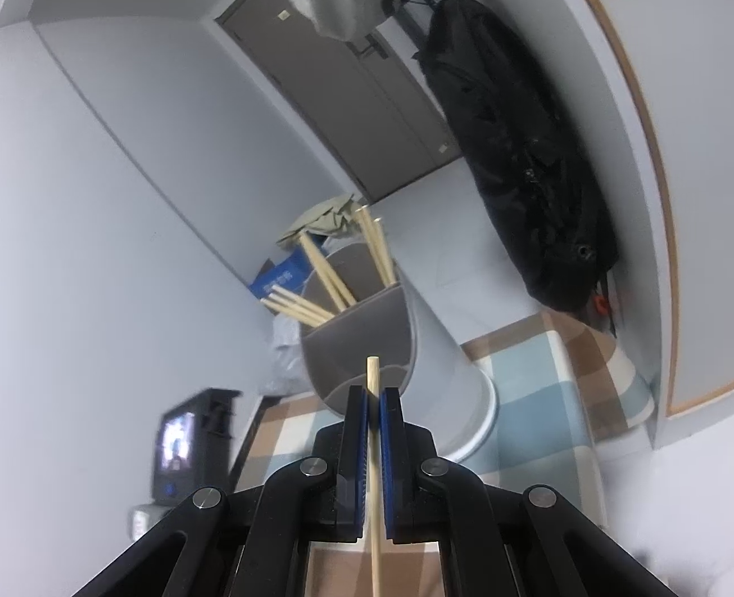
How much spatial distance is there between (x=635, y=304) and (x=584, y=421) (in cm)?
27.7

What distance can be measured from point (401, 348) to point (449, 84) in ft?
0.934

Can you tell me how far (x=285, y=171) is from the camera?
189.7 cm

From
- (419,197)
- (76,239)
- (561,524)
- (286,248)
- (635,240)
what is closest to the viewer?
(561,524)

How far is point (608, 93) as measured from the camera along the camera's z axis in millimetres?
165

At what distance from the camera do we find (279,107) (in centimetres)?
204.4

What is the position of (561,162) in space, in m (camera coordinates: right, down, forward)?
(0.217, -0.154, 0.324)

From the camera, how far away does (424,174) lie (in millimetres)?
2205

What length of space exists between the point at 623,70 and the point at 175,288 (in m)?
1.299

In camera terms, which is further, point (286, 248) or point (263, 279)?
point (286, 248)

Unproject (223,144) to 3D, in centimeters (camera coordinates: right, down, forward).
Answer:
(-74.0, -79.7, 156.1)

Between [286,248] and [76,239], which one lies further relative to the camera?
[286,248]

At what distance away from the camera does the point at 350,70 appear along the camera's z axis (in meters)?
1.859

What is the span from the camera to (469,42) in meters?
0.287

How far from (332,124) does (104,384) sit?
202.0cm

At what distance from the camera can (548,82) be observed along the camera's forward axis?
0.298 m

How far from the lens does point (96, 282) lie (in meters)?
0.872

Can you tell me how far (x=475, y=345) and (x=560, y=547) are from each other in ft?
1.026

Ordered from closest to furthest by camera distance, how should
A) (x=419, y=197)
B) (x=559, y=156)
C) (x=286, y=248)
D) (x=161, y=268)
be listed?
(x=559, y=156) < (x=161, y=268) < (x=286, y=248) < (x=419, y=197)

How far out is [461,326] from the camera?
3.161 ft

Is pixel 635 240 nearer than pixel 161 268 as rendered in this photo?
Yes

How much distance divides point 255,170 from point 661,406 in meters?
1.877

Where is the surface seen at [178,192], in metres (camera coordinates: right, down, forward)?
(-0.790, -0.446, 1.251)
